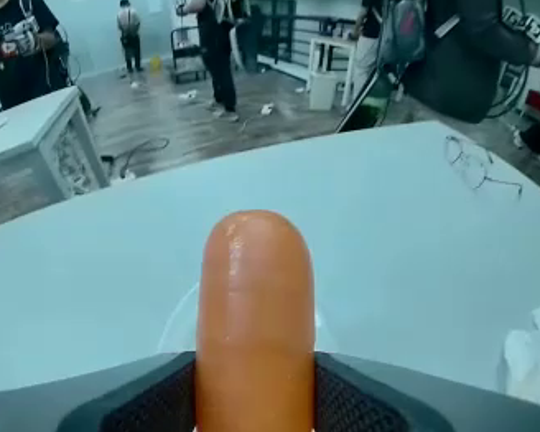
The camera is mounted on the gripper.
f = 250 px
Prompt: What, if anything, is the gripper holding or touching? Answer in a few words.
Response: An orange, round-ended, sausage-like object.

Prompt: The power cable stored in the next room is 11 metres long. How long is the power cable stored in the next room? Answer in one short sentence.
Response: The power cable is 11 metres long.

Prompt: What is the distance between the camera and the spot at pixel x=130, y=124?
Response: roughly 228.3 centimetres

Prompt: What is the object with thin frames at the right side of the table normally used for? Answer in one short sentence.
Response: It is normally worn to help a person see more clearly.

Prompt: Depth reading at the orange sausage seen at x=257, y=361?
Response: roughly 8.1 centimetres

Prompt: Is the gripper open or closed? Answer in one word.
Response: Open

